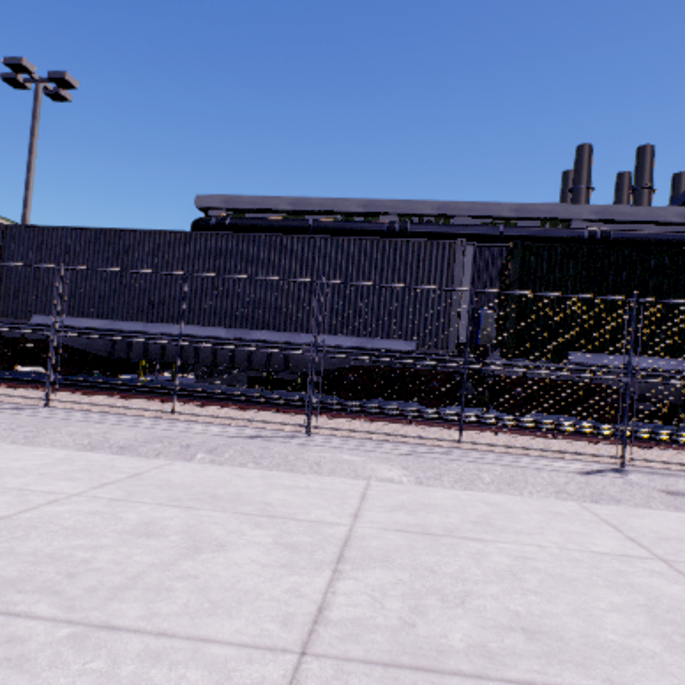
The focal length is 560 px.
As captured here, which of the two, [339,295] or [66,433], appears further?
[339,295]

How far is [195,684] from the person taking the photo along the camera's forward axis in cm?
116

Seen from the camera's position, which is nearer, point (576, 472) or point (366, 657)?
point (366, 657)

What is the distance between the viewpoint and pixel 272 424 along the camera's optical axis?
27.3 feet

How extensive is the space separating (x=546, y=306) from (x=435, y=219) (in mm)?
19264

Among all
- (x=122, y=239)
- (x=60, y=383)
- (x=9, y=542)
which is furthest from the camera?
(x=122, y=239)

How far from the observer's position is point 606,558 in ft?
7.74

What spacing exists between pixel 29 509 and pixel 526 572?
2071mm

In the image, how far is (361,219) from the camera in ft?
105

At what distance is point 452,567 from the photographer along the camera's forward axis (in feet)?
6.80

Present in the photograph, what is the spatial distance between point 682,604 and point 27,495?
9.06 feet

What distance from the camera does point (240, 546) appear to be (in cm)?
213

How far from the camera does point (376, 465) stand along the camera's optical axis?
568 centimetres

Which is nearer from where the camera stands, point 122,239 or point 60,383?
point 60,383

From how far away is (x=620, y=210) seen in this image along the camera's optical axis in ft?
93.9

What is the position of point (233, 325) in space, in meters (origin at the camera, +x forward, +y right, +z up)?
(13.98, -2.66, 0.39)

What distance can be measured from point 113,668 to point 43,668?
0.14m

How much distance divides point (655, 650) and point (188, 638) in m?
1.25

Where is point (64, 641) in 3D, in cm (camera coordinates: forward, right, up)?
(130, -65, -70)

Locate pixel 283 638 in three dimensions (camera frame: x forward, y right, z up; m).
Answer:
(1.40, -0.15, -0.75)

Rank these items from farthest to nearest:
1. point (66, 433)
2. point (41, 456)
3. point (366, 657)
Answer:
1. point (66, 433)
2. point (41, 456)
3. point (366, 657)

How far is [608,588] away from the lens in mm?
1973

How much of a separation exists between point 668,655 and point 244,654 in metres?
1.12
